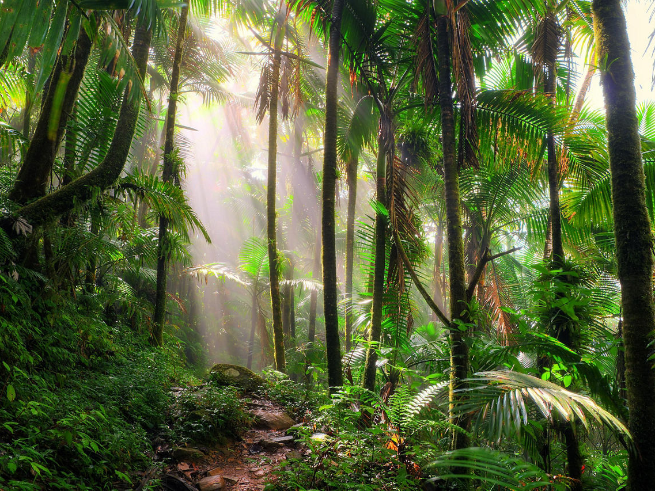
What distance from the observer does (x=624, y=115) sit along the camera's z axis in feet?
9.20

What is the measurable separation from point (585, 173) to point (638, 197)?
375 centimetres

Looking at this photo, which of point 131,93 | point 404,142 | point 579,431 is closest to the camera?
point 131,93

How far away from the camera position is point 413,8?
4.92 m

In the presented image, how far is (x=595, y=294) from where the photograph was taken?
18.7 ft

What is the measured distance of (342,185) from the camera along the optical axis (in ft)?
43.3

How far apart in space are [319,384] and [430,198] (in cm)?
810

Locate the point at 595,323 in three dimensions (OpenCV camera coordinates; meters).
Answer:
(3.37, 0.99, 5.10)

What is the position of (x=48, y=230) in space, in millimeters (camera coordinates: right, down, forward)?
(-3442, -184, 4801)

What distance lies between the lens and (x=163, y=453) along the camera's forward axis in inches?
155

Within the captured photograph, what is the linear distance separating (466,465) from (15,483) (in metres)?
2.47

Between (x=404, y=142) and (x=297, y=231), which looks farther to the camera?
(x=297, y=231)

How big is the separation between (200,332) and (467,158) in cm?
2017

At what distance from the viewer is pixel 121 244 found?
8.03 metres

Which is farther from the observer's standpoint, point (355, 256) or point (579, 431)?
point (355, 256)

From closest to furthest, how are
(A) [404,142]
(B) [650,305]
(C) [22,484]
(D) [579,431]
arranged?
(C) [22,484] < (B) [650,305] < (D) [579,431] < (A) [404,142]

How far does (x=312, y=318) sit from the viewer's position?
1521cm

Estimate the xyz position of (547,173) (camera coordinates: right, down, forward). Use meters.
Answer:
(3.69, -1.21, 6.79)

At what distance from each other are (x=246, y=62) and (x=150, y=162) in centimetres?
659

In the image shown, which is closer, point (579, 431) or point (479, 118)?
point (479, 118)

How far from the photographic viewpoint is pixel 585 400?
2.27 metres

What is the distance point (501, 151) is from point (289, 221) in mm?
15404

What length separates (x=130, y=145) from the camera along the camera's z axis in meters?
5.60
